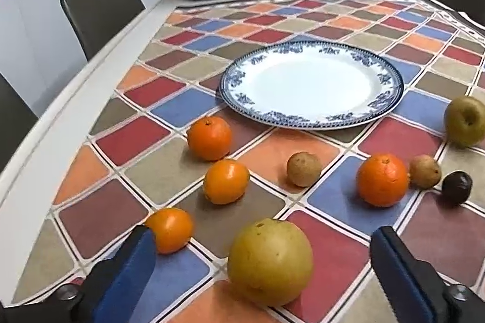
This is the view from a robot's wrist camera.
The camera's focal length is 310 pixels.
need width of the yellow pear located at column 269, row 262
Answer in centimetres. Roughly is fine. 5cm.
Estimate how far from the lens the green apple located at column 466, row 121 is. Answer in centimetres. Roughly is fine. 24cm.
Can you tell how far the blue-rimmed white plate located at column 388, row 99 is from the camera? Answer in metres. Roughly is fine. 0.31m.
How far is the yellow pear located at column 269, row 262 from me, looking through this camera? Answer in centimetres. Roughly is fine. 15cm.
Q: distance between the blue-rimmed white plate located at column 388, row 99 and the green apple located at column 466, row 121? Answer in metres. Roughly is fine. 0.09m.
